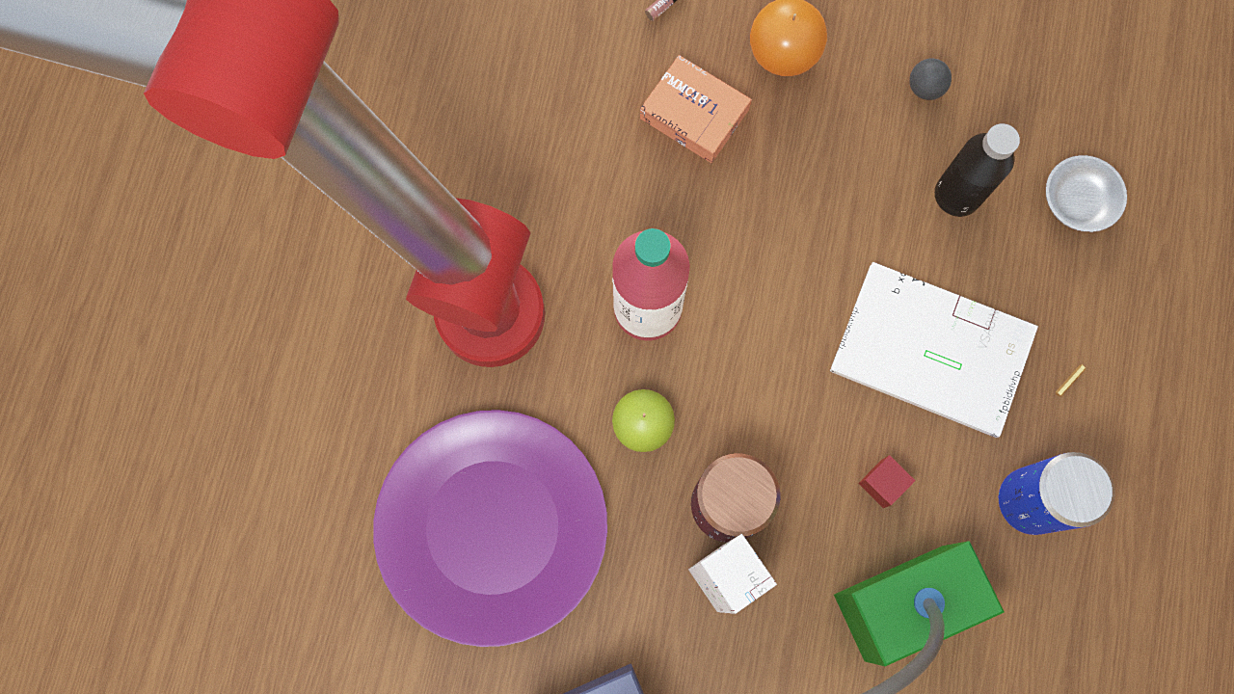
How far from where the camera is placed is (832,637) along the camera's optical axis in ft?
3.578

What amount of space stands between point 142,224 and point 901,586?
84.1 centimetres

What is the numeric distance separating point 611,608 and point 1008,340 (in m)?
0.477

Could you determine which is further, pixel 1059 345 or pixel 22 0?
pixel 1059 345

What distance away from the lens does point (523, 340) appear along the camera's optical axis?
3.677ft

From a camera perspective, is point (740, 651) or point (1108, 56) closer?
point (740, 651)

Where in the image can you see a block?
(886,482)

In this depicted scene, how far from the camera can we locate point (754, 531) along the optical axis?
100.6 centimetres

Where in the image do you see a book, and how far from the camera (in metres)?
(934, 350), 1.140 metres

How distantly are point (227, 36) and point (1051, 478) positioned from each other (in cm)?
76.0

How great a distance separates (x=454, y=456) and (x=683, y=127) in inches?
16.10

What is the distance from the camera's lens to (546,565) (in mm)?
1103

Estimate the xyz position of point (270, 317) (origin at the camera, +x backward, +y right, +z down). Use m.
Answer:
(-1.164, -0.354, -0.030)

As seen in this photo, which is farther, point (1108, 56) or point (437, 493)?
point (1108, 56)

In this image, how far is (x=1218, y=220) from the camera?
118.0cm

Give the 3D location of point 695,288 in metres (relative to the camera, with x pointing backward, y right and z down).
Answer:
(-1.168, 0.081, -0.060)

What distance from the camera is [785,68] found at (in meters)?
1.174

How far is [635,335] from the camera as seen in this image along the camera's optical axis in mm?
1145

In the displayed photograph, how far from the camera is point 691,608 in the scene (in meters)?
1.097
